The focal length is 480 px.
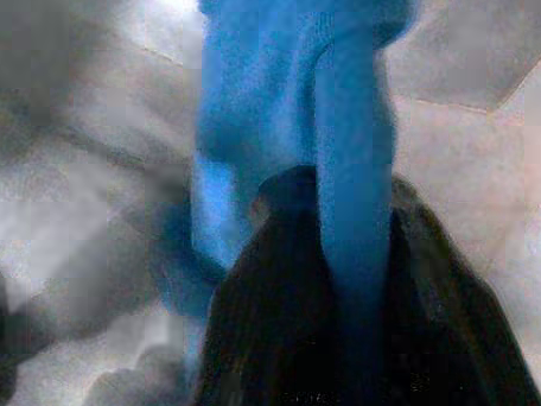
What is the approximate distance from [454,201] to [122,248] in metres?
0.45

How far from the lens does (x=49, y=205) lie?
64.0cm

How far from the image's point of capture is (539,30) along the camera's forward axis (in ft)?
2.13

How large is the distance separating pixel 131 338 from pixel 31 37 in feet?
1.41

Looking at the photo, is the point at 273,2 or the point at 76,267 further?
the point at 76,267

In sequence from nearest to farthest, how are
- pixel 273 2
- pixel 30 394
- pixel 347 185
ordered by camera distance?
pixel 347 185 < pixel 273 2 < pixel 30 394

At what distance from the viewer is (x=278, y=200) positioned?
0.08 metres

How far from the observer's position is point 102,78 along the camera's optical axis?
25.60 inches

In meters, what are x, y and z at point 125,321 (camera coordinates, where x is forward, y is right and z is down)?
(0.620, -0.182, 0.148)

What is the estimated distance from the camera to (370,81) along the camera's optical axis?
7.2cm

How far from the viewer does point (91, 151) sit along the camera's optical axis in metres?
0.64

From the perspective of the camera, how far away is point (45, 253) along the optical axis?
0.63 metres

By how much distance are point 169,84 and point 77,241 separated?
9.25 inches

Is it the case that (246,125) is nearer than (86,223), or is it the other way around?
(246,125)

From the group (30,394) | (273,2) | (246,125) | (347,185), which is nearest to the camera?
(347,185)

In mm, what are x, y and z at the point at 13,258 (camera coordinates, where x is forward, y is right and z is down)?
(636, -329, 70)

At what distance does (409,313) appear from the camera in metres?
0.06

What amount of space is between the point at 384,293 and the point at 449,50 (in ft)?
2.19

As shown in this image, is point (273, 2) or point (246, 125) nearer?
point (273, 2)

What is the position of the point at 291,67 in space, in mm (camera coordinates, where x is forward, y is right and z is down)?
(89, 4, -25)

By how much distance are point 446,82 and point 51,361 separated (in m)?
0.63

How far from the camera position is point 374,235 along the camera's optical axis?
0.07 m

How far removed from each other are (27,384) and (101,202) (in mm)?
235
